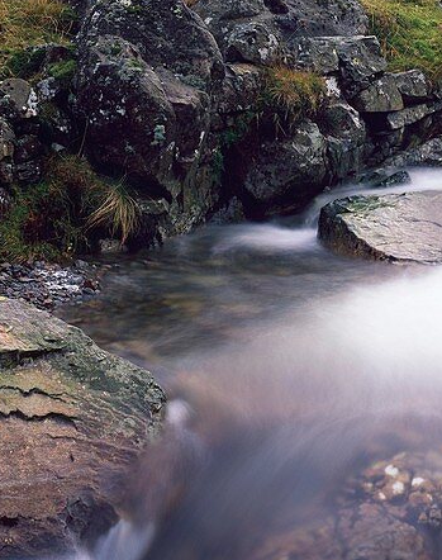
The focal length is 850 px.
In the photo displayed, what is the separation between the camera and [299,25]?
15795 mm

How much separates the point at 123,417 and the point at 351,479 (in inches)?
83.9

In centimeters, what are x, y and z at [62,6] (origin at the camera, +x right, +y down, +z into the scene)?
(-249, -431, 1543)

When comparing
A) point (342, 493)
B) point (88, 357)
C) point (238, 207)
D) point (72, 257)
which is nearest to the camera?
point (342, 493)

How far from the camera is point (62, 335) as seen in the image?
26.9 ft

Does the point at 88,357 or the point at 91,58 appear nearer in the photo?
the point at 88,357

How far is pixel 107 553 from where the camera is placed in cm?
673

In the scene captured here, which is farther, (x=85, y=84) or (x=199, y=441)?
(x=85, y=84)

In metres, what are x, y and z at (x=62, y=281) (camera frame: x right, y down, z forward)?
(-2.01, 0.07, 11.51)

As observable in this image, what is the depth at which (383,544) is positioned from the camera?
6.10 metres

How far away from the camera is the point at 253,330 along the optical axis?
34.5 feet

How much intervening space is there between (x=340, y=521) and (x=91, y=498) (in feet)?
6.76

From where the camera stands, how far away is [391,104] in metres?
15.7

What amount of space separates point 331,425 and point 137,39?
753 centimetres

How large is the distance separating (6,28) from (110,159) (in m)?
3.25

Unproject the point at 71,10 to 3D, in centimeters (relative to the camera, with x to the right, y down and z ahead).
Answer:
(-236, -427, 1546)

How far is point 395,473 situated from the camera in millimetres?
6949

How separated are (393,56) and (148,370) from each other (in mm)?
9904

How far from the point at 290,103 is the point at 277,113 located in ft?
0.84

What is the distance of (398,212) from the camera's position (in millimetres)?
13440

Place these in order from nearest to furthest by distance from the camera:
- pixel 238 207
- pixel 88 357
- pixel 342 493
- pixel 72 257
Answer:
pixel 342 493 → pixel 88 357 → pixel 72 257 → pixel 238 207

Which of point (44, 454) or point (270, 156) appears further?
point (270, 156)

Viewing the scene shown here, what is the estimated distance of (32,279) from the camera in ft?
37.5
